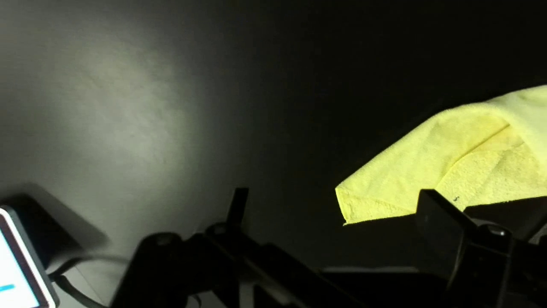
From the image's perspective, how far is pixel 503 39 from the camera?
1.179ft

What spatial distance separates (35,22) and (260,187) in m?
0.357

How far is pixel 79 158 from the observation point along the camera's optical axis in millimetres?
480

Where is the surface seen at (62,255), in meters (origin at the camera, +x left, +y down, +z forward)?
(0.393, 0.185, 0.582)

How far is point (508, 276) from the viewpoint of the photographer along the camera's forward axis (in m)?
0.088

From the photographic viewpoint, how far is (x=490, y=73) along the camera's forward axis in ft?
1.242

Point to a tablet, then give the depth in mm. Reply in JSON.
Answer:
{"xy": [19, 265], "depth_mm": 520}

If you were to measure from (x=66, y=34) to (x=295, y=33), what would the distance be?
11.22 inches

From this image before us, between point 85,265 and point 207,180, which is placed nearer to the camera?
point 207,180

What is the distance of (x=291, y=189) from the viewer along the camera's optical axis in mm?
478

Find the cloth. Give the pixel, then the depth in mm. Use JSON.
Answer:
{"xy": [397, 175], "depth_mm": 452}

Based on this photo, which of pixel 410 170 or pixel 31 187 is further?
pixel 31 187

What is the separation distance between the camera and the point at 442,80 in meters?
0.386

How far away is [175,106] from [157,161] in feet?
0.319

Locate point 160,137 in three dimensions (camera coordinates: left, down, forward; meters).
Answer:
(0.165, -0.027, 0.453)

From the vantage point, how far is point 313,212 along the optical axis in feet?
1.627

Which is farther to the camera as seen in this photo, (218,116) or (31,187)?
(31,187)

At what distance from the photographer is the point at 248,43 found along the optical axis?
381 mm

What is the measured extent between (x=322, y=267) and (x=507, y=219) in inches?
11.70
